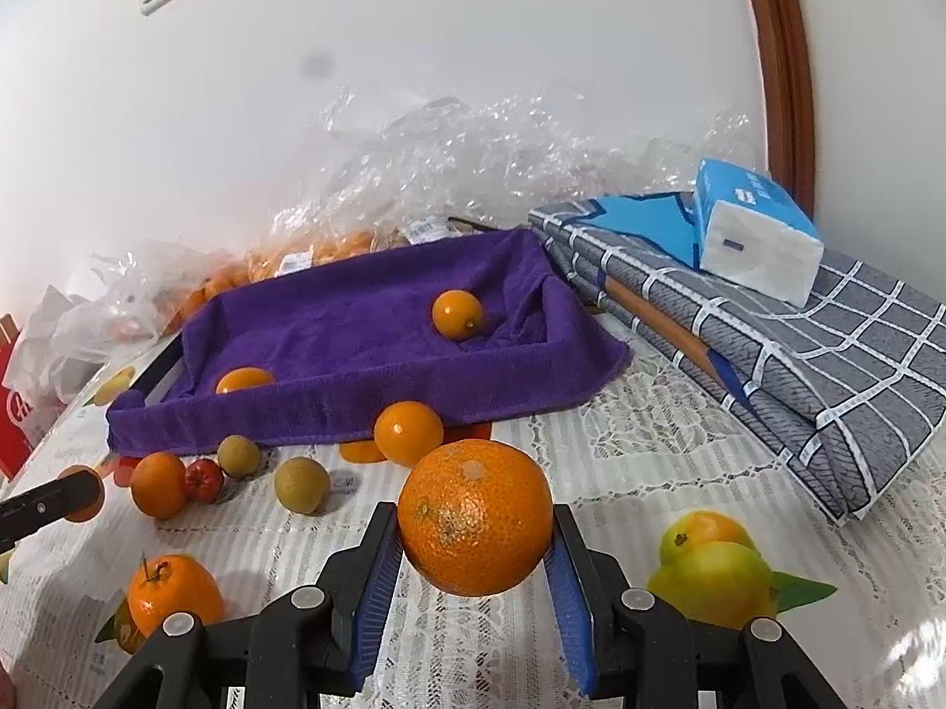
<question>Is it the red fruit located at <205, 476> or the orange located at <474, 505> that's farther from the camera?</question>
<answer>My answer is the red fruit.</answer>
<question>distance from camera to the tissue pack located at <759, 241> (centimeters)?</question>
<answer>Its depth is about 23.2 cm.</answer>
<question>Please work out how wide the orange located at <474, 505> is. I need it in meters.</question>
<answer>About 0.037 m, judging by the image.</answer>
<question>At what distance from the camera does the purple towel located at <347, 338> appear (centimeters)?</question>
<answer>Its depth is about 32.3 cm.</answer>
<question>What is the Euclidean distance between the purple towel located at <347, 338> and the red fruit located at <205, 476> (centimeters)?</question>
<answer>Somewhere around 15.6 cm.</answer>
